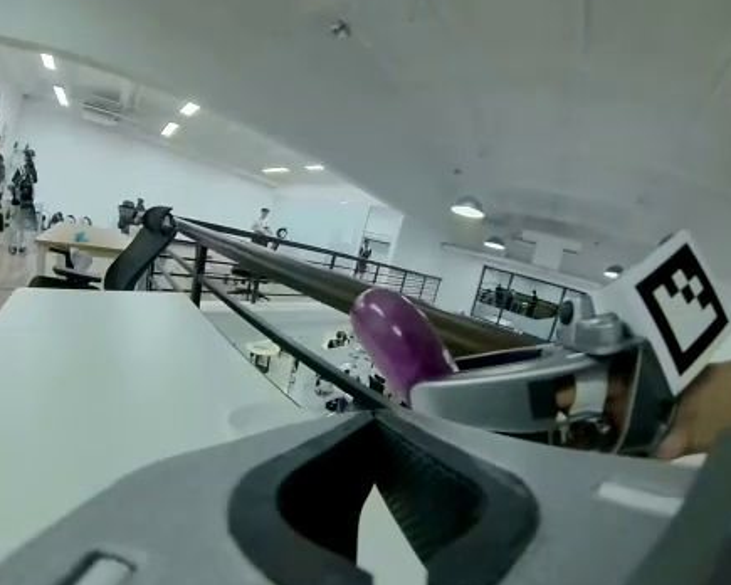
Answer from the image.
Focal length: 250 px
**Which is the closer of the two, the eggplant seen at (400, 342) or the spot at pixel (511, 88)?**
In this photo, of the eggplant seen at (400, 342) and the spot at pixel (511, 88), the one closer to the camera is the eggplant seen at (400, 342).

